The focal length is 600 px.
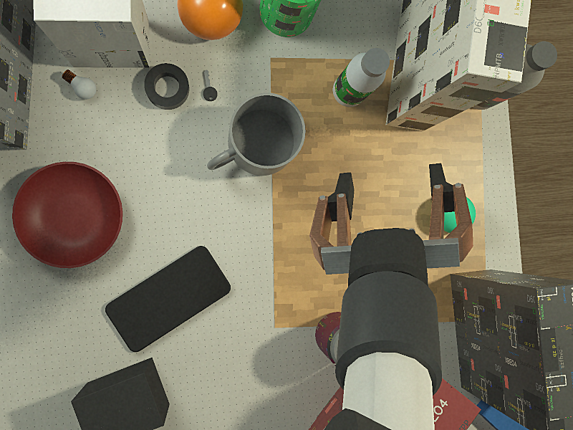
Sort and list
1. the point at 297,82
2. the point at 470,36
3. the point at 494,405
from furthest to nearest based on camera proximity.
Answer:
the point at 297,82 > the point at 494,405 > the point at 470,36

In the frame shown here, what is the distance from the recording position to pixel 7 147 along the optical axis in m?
0.753

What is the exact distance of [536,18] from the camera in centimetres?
166.0

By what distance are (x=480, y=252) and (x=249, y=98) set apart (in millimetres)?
382

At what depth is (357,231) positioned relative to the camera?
813mm

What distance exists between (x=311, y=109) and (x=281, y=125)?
0.155 ft

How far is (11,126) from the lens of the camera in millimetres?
704

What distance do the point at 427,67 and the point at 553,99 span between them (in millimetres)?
1151

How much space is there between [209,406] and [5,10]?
20.91 inches

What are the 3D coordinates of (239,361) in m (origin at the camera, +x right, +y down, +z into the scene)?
(-0.061, 0.192, 0.790)

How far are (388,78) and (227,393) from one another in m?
0.472

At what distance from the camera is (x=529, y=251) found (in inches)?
64.44

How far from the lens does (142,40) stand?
2.354 ft

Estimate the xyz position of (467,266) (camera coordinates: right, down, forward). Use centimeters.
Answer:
(24.8, 7.1, 82.9)

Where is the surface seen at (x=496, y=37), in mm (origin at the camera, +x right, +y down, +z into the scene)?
(195, -164, 559)

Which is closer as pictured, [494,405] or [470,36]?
[470,36]

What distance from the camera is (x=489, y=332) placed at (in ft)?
2.359

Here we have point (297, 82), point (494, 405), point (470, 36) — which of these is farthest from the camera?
point (297, 82)

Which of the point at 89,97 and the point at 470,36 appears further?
the point at 89,97

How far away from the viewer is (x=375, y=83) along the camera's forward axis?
0.710m

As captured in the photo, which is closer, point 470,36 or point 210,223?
point 470,36

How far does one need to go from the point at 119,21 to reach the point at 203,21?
0.464ft

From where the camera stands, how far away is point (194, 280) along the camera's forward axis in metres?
0.778
